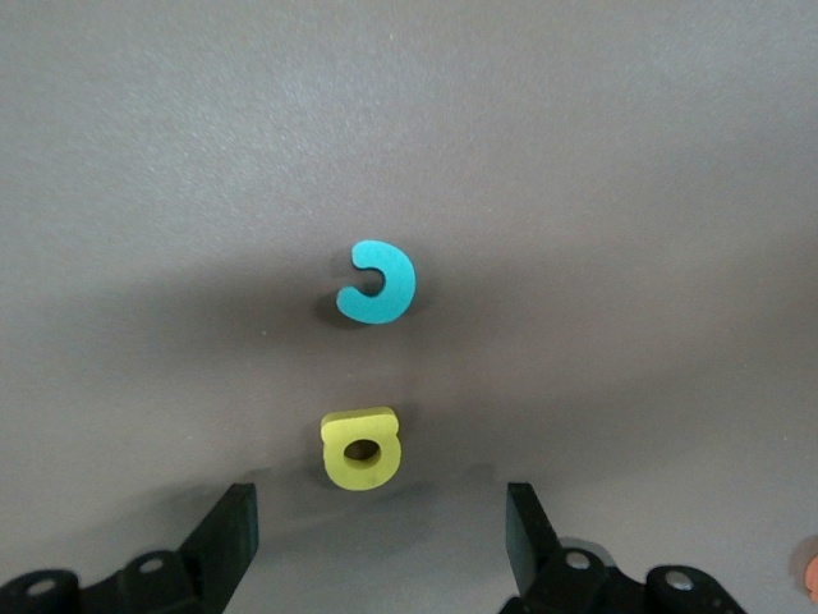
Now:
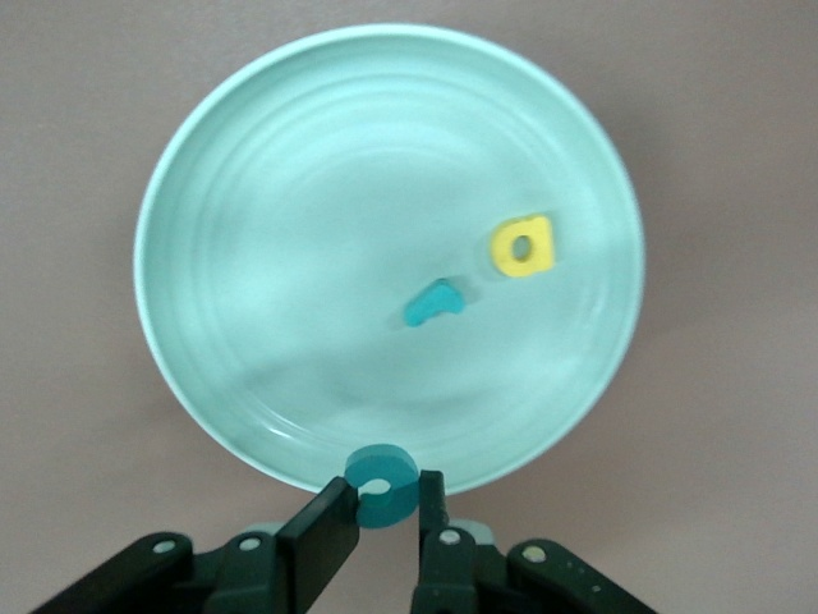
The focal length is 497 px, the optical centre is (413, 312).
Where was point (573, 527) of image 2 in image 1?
out of view
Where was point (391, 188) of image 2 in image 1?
out of view
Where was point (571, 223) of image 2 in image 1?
out of view
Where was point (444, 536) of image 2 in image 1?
on the gripper
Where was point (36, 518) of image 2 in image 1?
out of view
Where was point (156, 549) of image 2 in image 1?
on the gripper
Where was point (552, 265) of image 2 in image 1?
out of view
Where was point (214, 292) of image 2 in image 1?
out of view
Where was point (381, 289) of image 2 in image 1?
out of view
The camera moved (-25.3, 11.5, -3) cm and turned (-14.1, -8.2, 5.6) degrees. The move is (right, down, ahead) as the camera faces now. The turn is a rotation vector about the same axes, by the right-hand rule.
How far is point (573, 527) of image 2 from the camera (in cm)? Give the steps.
Same point in image 1: out of view, so can't triangulate
Depth by eye ≈ 28.4 cm
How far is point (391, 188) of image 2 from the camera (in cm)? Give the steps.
Same point in image 1: out of view, so can't triangulate
Depth by eye ≈ 19.9 cm
